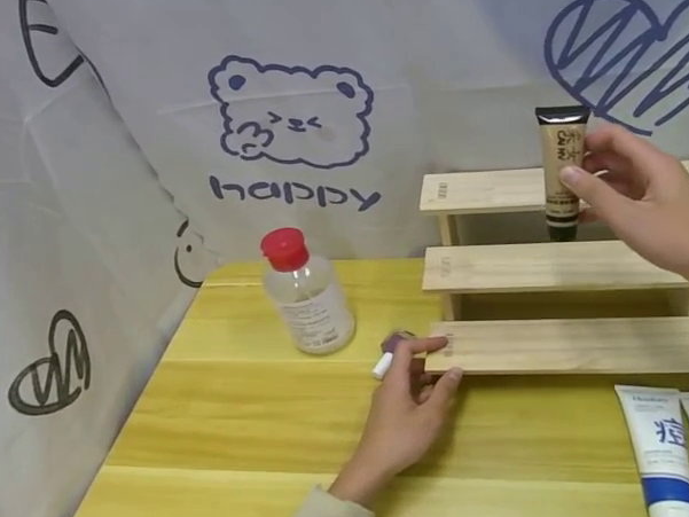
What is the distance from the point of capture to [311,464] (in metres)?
0.582

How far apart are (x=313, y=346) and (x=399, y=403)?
0.552 feet

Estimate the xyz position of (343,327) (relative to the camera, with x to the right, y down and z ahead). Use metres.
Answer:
(0.000, 0.088, 0.675)

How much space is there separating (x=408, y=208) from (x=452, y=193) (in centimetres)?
11.1

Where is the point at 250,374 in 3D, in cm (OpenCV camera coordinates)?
(-10.6, 14.8, 69.8)

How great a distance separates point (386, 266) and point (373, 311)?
8.3 cm

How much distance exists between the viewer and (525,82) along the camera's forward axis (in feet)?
1.729

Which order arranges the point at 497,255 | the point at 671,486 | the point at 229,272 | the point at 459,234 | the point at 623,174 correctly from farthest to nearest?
the point at 229,272 > the point at 459,234 > the point at 497,255 > the point at 671,486 > the point at 623,174

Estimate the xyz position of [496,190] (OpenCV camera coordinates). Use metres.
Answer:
(0.159, -0.079, 0.587)

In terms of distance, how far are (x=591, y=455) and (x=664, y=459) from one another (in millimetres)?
66

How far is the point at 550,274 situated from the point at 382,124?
0.252 metres

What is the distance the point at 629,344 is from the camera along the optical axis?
542 mm

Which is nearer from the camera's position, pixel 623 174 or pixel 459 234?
pixel 623 174

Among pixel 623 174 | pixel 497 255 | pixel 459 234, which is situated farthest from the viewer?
pixel 459 234

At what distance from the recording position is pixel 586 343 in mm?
558

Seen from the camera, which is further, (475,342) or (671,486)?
(475,342)

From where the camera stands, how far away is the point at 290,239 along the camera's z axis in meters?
0.600

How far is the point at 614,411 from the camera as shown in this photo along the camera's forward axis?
547mm

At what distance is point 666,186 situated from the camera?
1.166 feet

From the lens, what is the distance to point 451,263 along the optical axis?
60.5 centimetres

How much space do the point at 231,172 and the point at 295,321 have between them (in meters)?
0.216

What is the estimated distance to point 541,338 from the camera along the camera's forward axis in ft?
1.902
